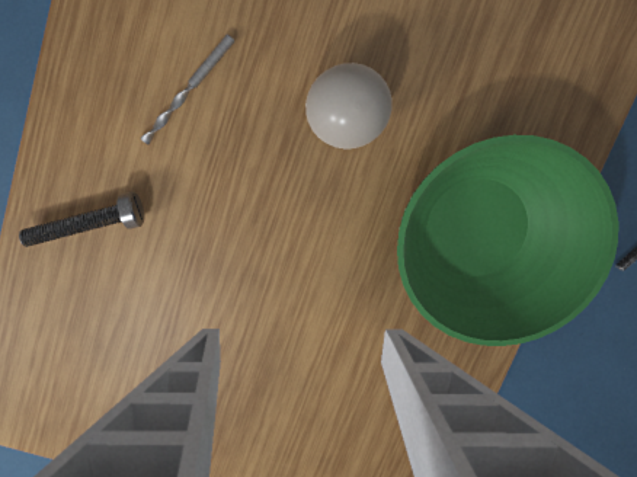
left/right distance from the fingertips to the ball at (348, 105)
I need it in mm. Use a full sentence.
The lateral offset of the ball at (348, 105) from the gripper fingertips is 27 mm right.
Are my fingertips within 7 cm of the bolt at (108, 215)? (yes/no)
No.
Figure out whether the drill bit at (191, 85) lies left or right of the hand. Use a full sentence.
The lateral correction needed for the drill bit at (191, 85) is to the left.
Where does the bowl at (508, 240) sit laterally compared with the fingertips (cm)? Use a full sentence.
The lateral move that lines the hand up with the bowl at (508, 240) is 12.4 cm right.
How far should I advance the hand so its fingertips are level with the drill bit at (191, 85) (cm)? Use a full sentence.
Depth-wise, along the approach, the drill bit at (191, 85) lies in front of the fingers by 13.5 cm.
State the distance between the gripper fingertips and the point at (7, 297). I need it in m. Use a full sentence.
The point at (7, 297) sits 0.205 m from the gripper's fingertips.
